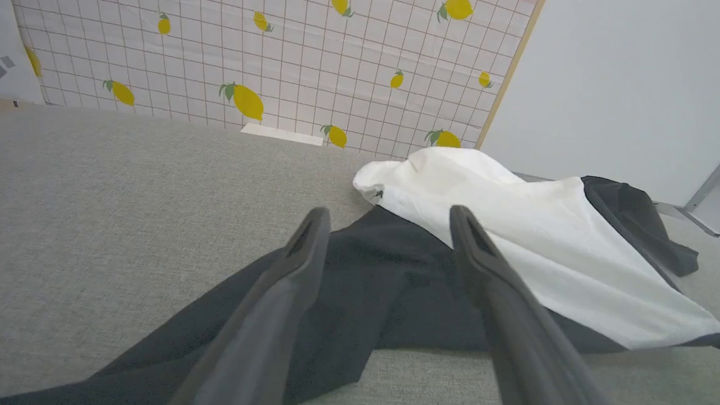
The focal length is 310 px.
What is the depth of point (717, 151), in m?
1.16
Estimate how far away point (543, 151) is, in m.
1.14
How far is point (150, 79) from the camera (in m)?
0.80
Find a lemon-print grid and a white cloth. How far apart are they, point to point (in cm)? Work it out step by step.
Lemon-print grid: at (96, 47), depth ≈ 74.8 cm
White cloth: at (590, 278), depth ≈ 23.6 cm
Gap in the image plane ≈ 98.6 cm
Depth gap = 74.8 - 23.6 = 51.2 cm
Straight-line distance = √(gap in the image plane² + depth gap²) = √(98.6² + 51.2²) = 111.1 cm
